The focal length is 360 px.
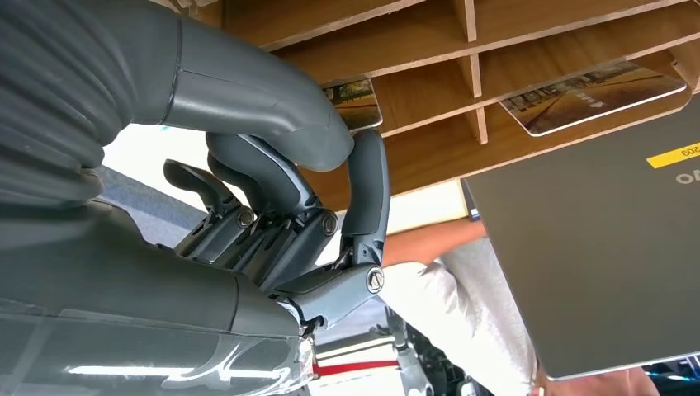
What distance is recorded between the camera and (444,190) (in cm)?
54.5

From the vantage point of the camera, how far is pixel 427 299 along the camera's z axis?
1.925ft

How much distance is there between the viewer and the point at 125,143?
306 mm

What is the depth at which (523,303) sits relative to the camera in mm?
273
